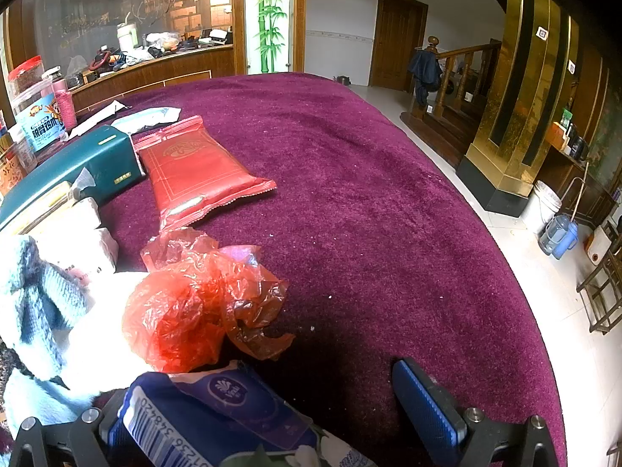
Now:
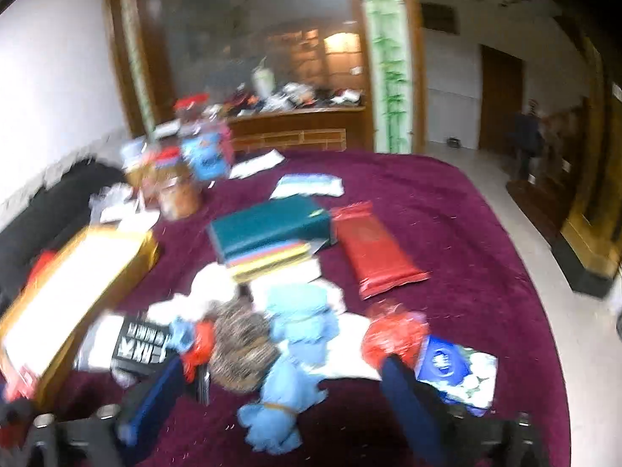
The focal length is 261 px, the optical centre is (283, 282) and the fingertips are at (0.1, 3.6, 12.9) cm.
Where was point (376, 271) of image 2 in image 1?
[180, 195]
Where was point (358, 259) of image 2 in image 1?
[157, 185]
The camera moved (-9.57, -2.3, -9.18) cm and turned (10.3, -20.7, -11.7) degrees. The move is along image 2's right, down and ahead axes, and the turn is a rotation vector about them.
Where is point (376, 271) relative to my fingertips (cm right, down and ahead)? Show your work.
Same point in image 1: (180, 195)
Lens distortion: too large to triangulate
Depth ≈ 26.8 cm
Right of the camera ≈ 10.0 cm
Down from the camera ≈ -1.2 cm
From the fingertips = (right, down, depth) - fingertips = (10.0, -1.2, 26.8) - (0.1, 3.6, 12.9) = (9.9, -4.8, 13.9) cm
Would the fingertips close on that exact spot? no
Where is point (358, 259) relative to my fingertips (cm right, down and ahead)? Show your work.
Same point in image 1: (157, 185)
Lens distortion: too large to triangulate
Depth ≈ 28.7 cm
Right of the camera ≈ 8.5 cm
Down from the camera ≈ -2.6 cm
From the fingertips = (right, down, depth) - fingertips = (8.5, -2.6, 28.7) - (0.1, 3.6, 12.9) = (8.4, -6.2, 15.8) cm
Would the fingertips close on that exact spot? no
